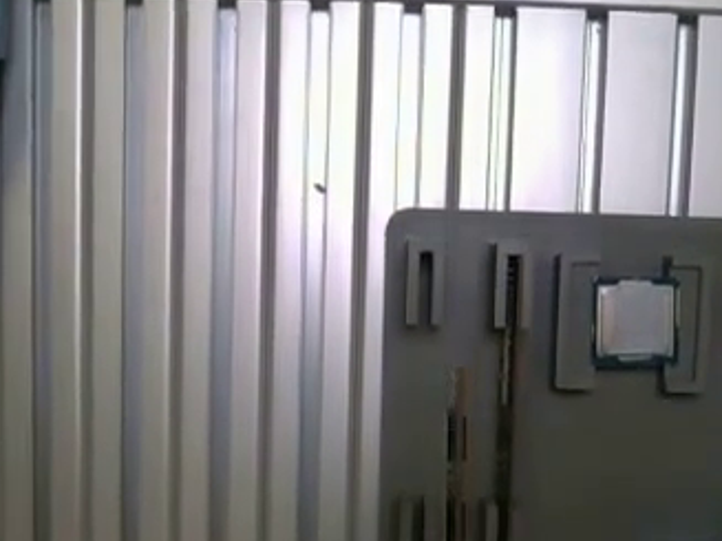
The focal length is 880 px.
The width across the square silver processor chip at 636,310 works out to 3.4cm.
